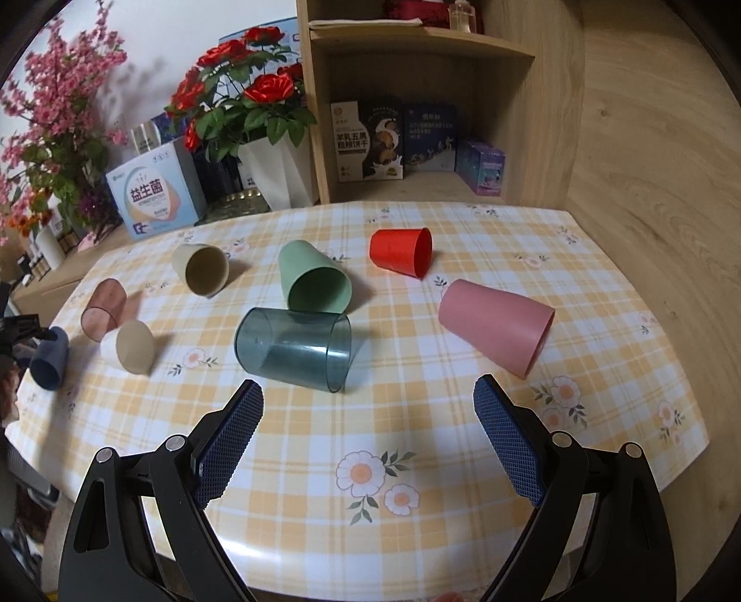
Edge to edge, the red cup at 405,251 spans 5.3 cm.
The straight-line distance between the blue box at 430,126 and the red cup at 405,251 is 55.4 cm.
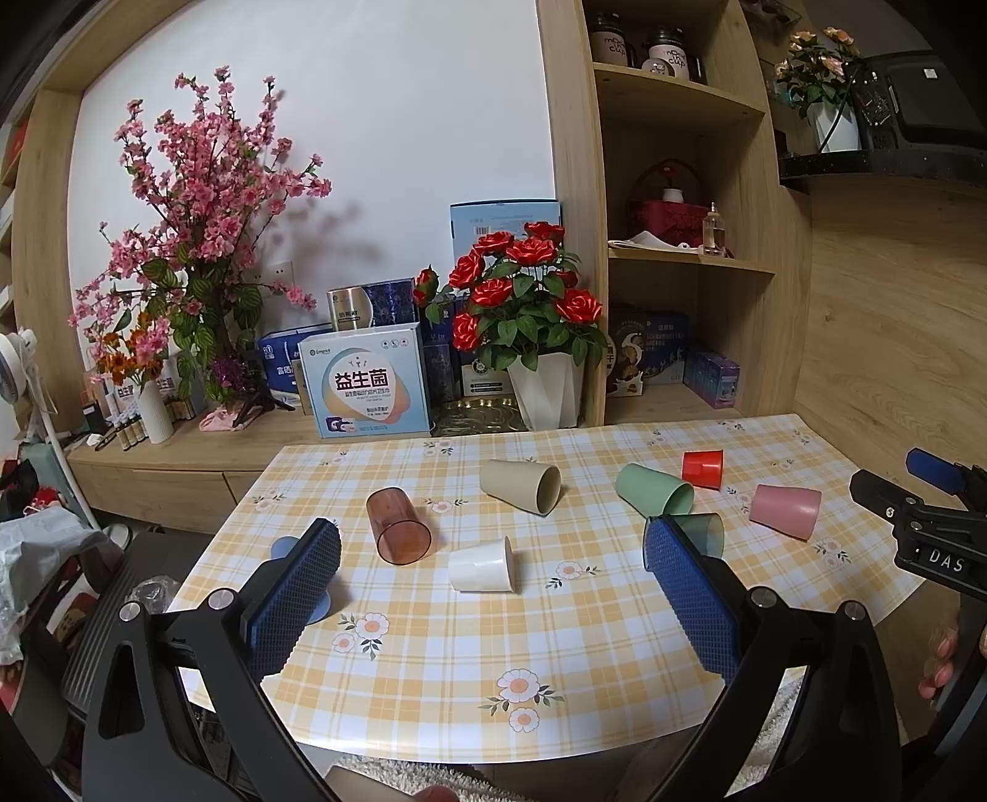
The straight-line distance between the pink cup at 789,511 and the green cup at 656,494 is 20.5 cm.
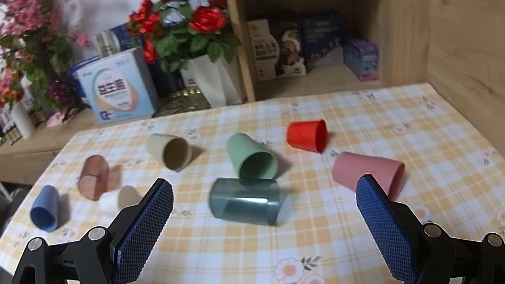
The straight-line distance between the boxed product at 276,36 and the pink cup at 350,167 is 56.8 cm.
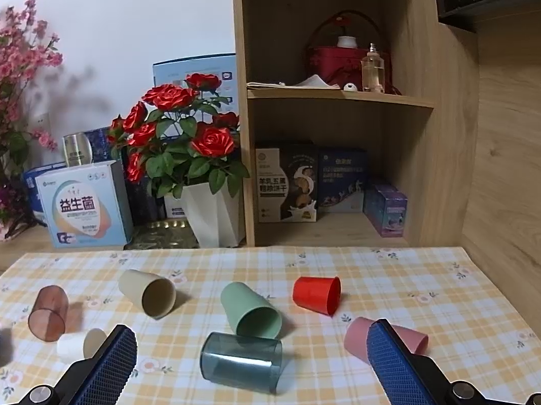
The straight-line distance between the red cup at 320,294 and the boxed product at 86,205 is 67.1 cm.
